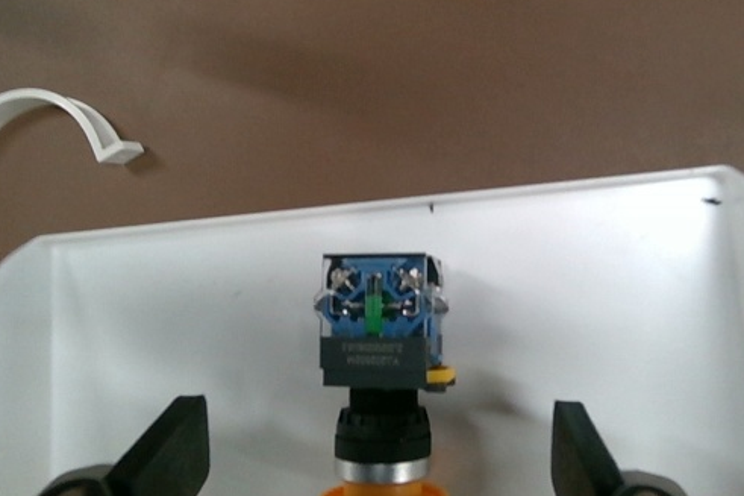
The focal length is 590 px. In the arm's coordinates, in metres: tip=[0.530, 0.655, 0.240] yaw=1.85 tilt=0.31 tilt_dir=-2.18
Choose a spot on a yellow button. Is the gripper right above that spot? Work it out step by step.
Yellow button: at (378, 414)
Where the gripper would land: (398, 399)
Gap right in the picture ≈ -0.006 m
Gap up in the picture ≈ -0.004 m
Picture right, in the arm's axes = (cos(yaw), sin(yaw)) = (cos(1.85), sin(1.85)) = (-0.276, 0.961)
Picture up, in the arm's axes = (-sin(yaw), cos(yaw)) = (-0.961, -0.276)
Move = gap right · picture right + gap up · picture up = -0.006 · (-0.276, 0.961) + (-0.004) · (-0.961, -0.276) = (0.005, -0.005) m
New position = tip + move = (0.530, 0.655) + (0.005, -0.005) = (0.535, 0.650) m
Length of the move = √(0.005² + (-0.005)²) = 0.007 m
Lined up (within 0.02 m)? 0.007 < 0.02, so yes
